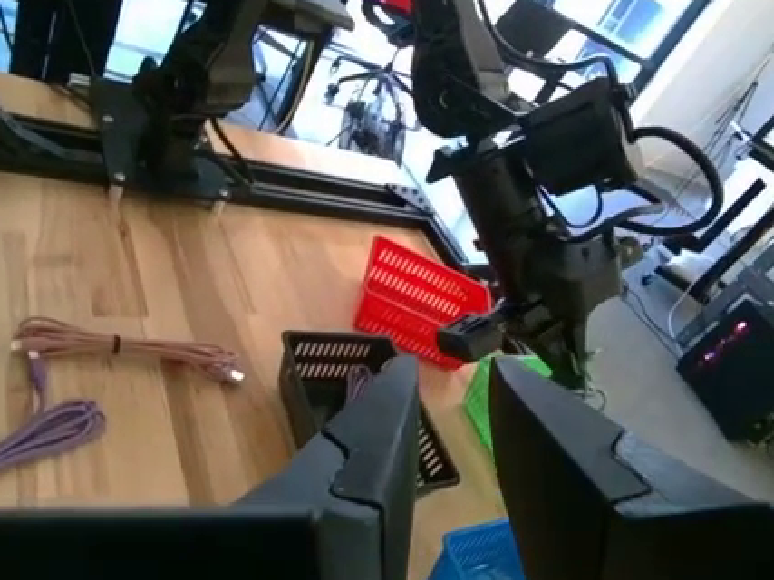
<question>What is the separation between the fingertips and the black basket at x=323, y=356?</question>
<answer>42.7 cm</answer>
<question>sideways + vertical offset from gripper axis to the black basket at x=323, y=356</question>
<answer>left 8.4 cm, down 19.4 cm</answer>
